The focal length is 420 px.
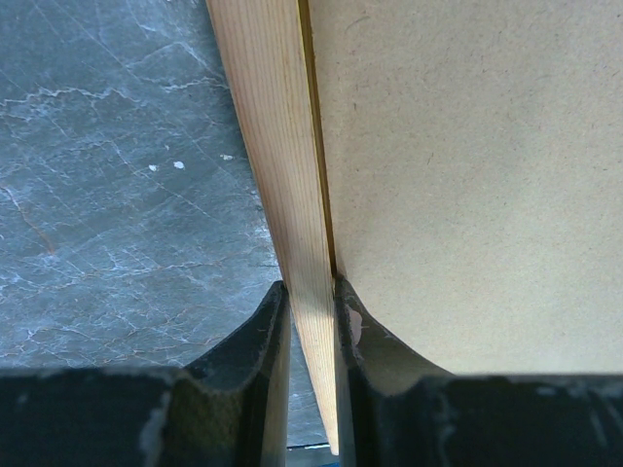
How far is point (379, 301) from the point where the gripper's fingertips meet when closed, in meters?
0.033

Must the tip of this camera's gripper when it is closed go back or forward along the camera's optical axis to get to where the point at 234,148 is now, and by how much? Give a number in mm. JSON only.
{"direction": "back", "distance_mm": 35}

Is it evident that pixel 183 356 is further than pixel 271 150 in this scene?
Yes

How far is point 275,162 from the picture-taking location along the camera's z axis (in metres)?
0.108

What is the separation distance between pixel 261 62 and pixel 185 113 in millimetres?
27

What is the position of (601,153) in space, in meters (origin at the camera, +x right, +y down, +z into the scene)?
(0.083, -0.023, 0.118)

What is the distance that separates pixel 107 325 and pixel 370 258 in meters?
0.117

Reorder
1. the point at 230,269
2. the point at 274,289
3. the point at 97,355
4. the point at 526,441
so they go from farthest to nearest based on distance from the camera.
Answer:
1. the point at 97,355
2. the point at 230,269
3. the point at 274,289
4. the point at 526,441

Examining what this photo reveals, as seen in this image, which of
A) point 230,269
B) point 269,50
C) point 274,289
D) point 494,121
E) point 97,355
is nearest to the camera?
point 269,50

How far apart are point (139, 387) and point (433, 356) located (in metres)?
0.191

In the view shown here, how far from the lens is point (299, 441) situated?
1.070 feet

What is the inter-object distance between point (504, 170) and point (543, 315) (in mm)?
91

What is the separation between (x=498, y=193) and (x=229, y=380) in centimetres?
10.0

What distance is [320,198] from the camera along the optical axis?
0.119m

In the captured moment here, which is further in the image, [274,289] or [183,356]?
[183,356]

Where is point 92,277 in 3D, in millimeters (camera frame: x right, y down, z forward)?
(-80, 16, 155)

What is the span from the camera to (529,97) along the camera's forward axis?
10.5 centimetres

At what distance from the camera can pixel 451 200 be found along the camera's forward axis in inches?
5.10

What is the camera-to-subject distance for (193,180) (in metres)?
0.122

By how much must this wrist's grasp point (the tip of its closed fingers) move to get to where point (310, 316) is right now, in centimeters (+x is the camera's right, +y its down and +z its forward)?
(-0.1, 1.2, 1.1)

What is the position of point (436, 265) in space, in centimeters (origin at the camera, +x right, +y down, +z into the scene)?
(4.5, 1.2, 15.2)

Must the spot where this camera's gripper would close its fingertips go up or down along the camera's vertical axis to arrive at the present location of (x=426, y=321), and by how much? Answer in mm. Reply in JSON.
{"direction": "down", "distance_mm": 19}

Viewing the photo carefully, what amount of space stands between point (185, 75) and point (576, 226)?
0.431ft

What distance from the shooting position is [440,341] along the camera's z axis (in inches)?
7.58

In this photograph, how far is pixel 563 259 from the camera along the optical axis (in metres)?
0.153

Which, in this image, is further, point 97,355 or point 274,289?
point 97,355

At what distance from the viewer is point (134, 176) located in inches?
4.74
